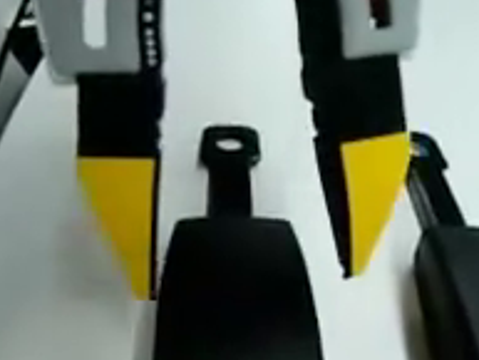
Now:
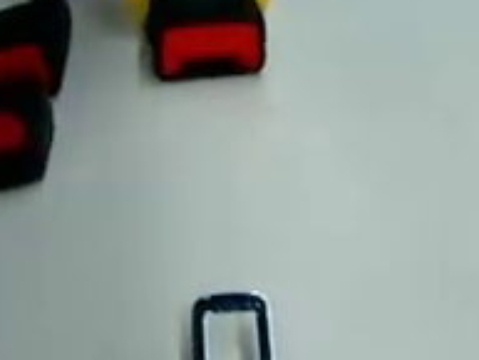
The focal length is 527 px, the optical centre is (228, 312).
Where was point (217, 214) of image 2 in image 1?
out of view
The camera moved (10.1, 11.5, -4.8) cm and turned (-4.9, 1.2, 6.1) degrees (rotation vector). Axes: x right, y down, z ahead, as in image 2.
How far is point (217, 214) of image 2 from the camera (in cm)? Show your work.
In image 1: out of view, so can't triangulate
Depth by eye ~ 18.2 cm
